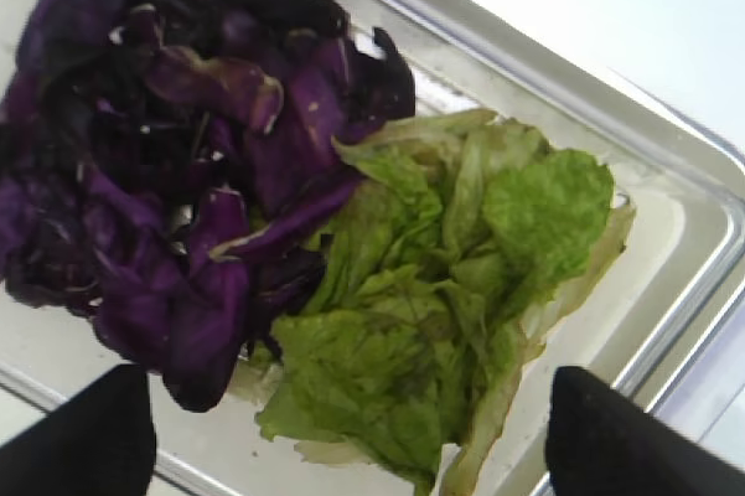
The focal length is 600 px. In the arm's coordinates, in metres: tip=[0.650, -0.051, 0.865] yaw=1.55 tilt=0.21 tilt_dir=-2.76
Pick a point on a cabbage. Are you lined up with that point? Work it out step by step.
Cabbage: at (164, 177)
Spot straight below the gripper: (363, 339)
Offset right in the picture: about -0.056 m
Offset up in the picture: about 0.042 m
Picture right, in the arm's axes = (cos(yaw), sin(yaw)) = (cos(1.55), sin(1.55)) = (0.021, 1.000)
Picture up, in the arm's axes = (-sin(yaw), cos(yaw)) = (-1.000, 0.021)
Move = offset right * picture right + offset up * picture up = -0.056 * (0.021, 1.000) + 0.042 * (-1.000, 0.021) = (-0.043, -0.055) m
New position = tip + move = (0.650, -0.051) + (-0.043, -0.055) = (0.607, -0.106) m
Length of the move = sqrt((-0.043)^2 + (-0.055)^2) = 0.070 m
Lined up (within 0.02 m)? 0.070 >= 0.02, so no
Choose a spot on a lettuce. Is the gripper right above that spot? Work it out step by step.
Lettuce: at (435, 301)
Spot straight below the gripper: (363, 339)
Offset right in the picture: about 0.019 m
Offset up in the picture: about 0.009 m
Picture right, in the arm's axes = (cos(yaw), sin(yaw)) = (cos(1.55), sin(1.55)) = (0.021, 1.000)
Picture up, in the arm's axes = (-sin(yaw), cos(yaw)) = (-1.000, 0.021)
Move = offset right * picture right + offset up * picture up = 0.019 * (0.021, 1.000) + 0.009 * (-1.000, 0.021) = (-0.009, 0.019) m
New position = tip + move = (0.650, -0.051) + (-0.009, 0.019) = (0.641, -0.032) m
Length of the move = sqrt((-0.009)^2 + 0.019^2) = 0.021 m
Lined up (within 0.02 m)? 0.021 >= 0.02, so no
